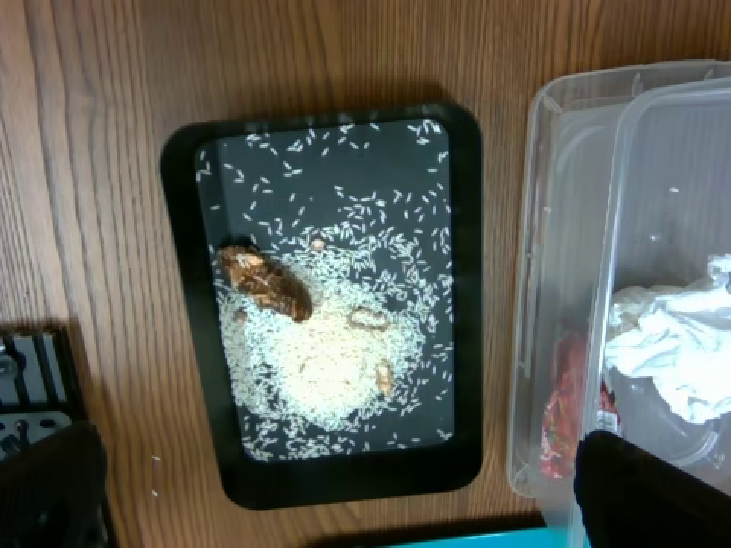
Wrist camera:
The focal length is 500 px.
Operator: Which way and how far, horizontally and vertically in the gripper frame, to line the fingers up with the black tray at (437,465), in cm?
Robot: right: 7.5 and down: 23.8
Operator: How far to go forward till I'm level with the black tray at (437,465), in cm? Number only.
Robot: 21.7
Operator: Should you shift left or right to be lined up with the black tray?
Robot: right
